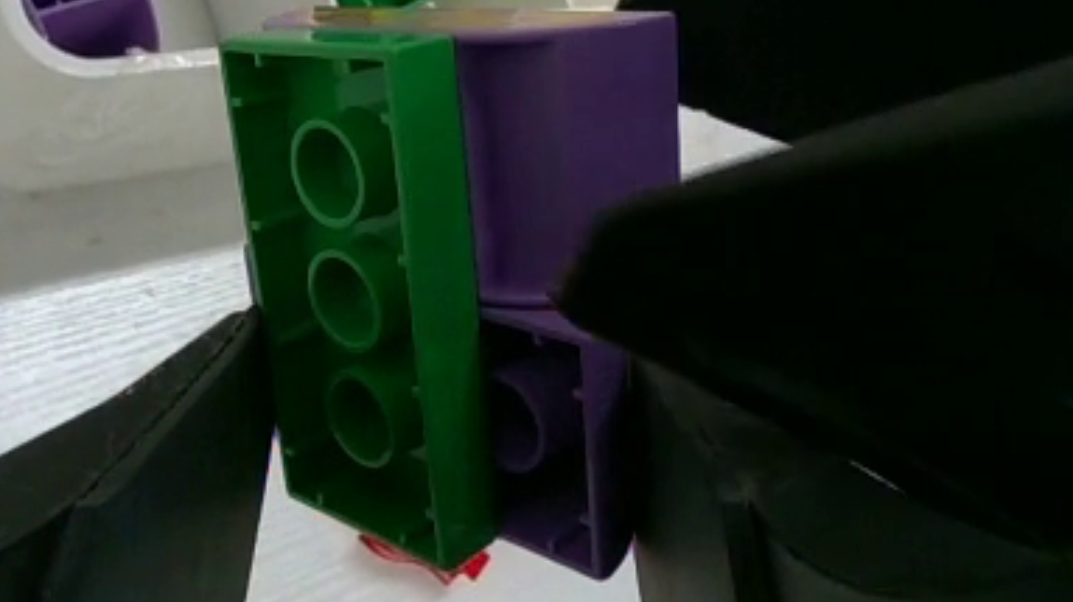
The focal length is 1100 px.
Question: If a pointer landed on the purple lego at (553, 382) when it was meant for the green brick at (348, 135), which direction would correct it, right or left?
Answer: left

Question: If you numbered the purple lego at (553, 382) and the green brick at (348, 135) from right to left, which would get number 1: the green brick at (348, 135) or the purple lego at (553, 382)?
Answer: the purple lego

